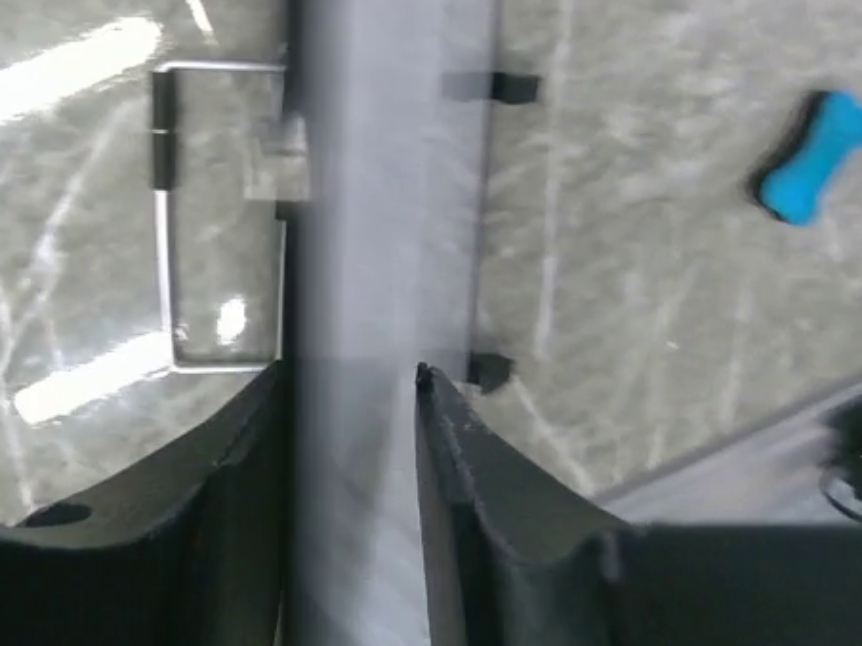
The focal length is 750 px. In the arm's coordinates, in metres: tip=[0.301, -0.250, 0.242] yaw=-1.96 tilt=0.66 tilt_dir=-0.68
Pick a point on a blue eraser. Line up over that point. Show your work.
Blue eraser: at (840, 128)
Where the gripper would land: (276, 210)
Offset right in the picture ≈ 0.298 m
Offset up in the picture ≈ 0.043 m
Picture right, in the arm's axes = (cos(yaw), sin(yaw)) = (cos(-1.96), sin(-1.96)) = (-0.379, -0.925)
Picture up, in the arm's axes = (-sin(yaw), cos(yaw)) = (0.925, -0.379)
Move = offset right * picture right + offset up * picture up = 0.298 * (-0.379, -0.925) + 0.043 * (0.925, -0.379) = (-0.073, -0.292) m
New position = tip + move = (0.301, -0.250) + (-0.073, -0.292) = (0.228, -0.542) m
Distance to move = sqrt((-0.073)^2 + (-0.292)^2) = 0.301 m
Lined up to begin with (within 0.02 m)? 0.301 >= 0.02, so no
